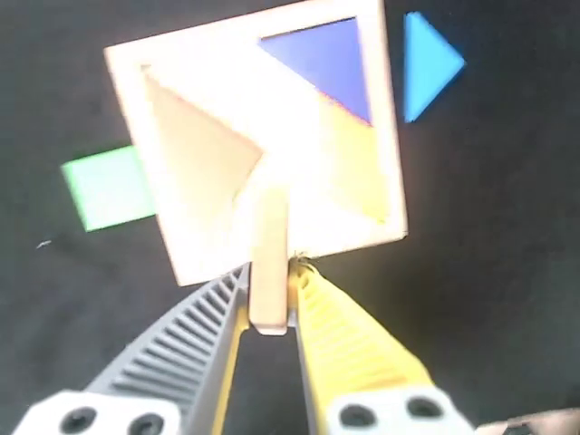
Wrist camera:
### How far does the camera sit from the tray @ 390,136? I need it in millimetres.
About 199 mm.

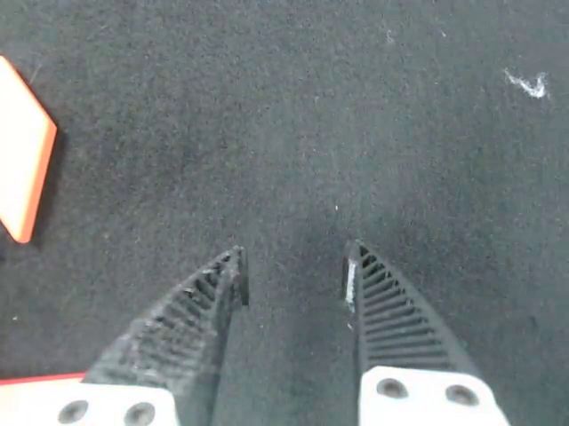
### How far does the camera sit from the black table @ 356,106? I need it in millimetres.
About 181 mm.

